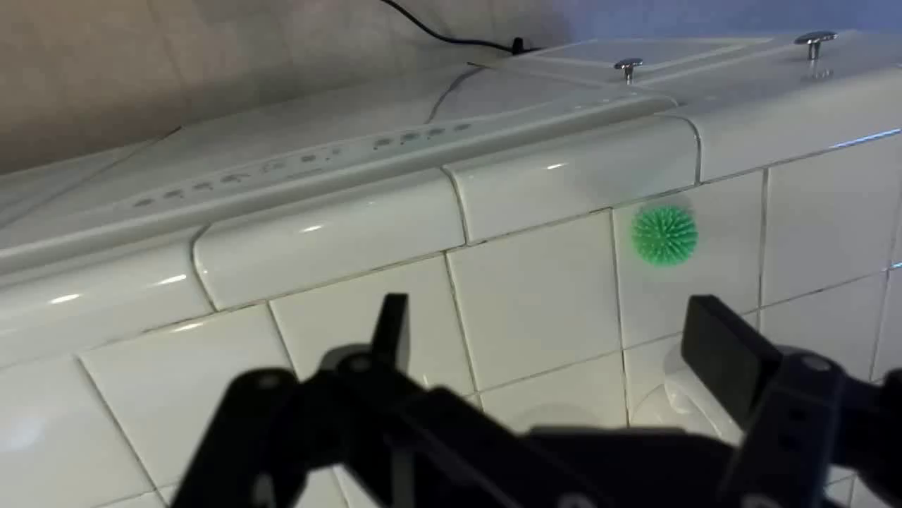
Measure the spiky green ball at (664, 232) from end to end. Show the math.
Physical size ~ 3.7 cm
Endpoints: (664, 206), (664, 265)
Apparent size = 265 - 206 = 59 px
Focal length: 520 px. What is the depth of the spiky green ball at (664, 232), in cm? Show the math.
Depth = focal length * physical size / apparent size = 520 * 3.7 / 59 = 32.6 cm
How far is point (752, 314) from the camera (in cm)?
39.1
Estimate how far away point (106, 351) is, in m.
0.304
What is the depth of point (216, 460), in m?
0.087
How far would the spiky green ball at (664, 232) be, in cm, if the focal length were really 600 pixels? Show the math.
Depth = focal length * physical size / apparent size = 600 * 3.7 / 59 = 37.6 cm
